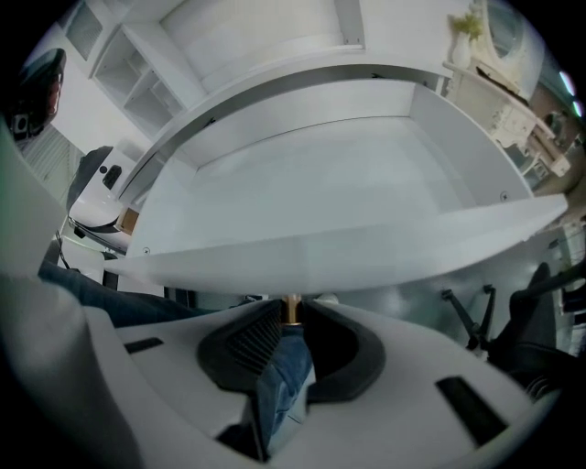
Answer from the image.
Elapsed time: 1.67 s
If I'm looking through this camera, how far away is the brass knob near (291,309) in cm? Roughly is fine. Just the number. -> 10
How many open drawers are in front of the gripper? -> There is one open drawer in front of the gripper.
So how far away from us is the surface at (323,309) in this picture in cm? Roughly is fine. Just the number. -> 9
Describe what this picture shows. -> A wide-angle view shows a gripper in front of an open, empty white drawer, with white furniture and a plant in a white vase in the background.
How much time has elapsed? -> The elapsed time is 1.67 s.
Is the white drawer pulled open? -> Yes, it is open.
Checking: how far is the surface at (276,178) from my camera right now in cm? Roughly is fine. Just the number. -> 21
